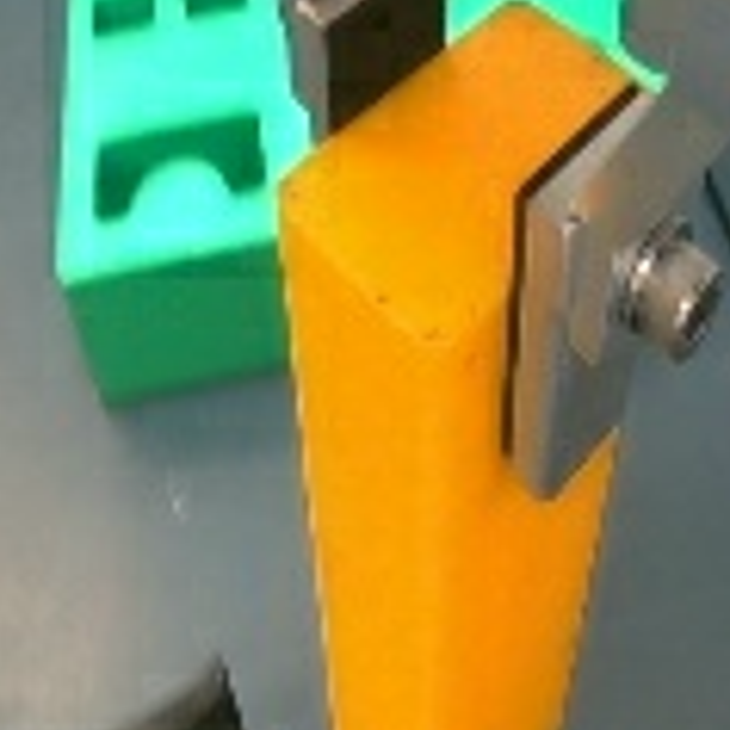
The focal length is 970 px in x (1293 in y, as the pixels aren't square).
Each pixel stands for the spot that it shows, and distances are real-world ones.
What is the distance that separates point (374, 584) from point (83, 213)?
22.4 cm

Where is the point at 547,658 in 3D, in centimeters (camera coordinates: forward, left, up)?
(20.9, -4.1, -4.9)

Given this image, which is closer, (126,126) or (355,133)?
(355,133)

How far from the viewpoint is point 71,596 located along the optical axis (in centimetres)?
33.5

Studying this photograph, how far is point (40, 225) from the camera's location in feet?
1.428

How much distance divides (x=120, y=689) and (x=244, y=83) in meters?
0.182

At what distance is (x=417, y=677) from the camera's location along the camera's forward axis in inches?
6.91

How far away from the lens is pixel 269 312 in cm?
36.6

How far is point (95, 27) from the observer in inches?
16.96

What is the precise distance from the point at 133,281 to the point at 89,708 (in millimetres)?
112

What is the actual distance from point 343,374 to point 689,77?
0.194 ft

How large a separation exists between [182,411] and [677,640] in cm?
19.2

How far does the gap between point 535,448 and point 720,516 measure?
0.213 meters

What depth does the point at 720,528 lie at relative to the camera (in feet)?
1.072

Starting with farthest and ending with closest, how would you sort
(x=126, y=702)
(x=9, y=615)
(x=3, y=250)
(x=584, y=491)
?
(x=3, y=250), (x=9, y=615), (x=126, y=702), (x=584, y=491)

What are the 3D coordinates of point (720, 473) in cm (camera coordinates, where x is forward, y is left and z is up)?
(33.9, -12.8, -2.9)

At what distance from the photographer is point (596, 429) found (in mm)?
150

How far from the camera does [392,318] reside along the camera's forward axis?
0.436 ft

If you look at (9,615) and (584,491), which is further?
(9,615)

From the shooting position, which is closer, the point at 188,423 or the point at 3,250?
the point at 188,423

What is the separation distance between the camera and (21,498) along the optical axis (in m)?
0.359

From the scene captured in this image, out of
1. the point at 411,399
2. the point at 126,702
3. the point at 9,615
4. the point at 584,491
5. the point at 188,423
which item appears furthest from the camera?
the point at 188,423

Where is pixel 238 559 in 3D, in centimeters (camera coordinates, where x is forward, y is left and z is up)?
(33.7, 4.4, -5.2)
